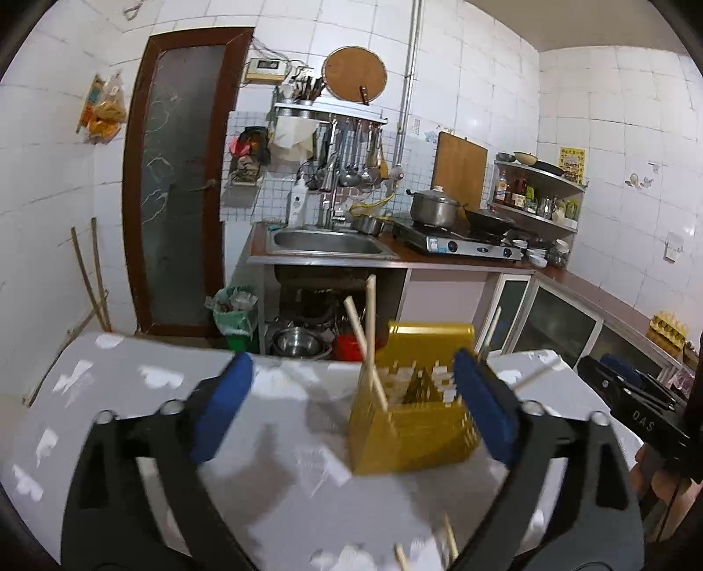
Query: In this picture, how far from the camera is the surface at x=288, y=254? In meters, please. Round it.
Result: About 0.9 metres
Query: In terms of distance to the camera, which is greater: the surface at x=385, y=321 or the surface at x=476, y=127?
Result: The surface at x=476, y=127
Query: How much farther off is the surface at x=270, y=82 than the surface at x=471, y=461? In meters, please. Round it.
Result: About 0.8 metres
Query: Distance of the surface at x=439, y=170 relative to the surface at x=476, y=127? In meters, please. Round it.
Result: About 0.5 metres
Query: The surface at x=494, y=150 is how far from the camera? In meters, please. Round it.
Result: About 1.6 metres
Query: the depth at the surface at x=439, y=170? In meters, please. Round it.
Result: About 1.5 metres
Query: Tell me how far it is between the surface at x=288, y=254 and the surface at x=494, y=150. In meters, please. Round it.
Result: About 1.7 metres
